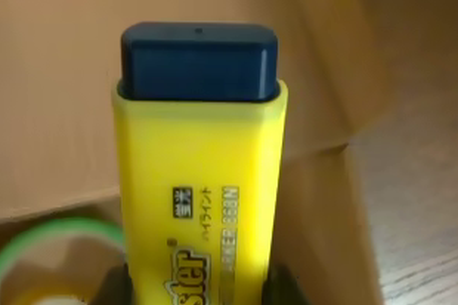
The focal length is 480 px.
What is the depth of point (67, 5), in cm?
21.9
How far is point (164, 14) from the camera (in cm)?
22.7
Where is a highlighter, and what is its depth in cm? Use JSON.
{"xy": [200, 95], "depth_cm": 7.0}
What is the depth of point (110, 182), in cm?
19.7
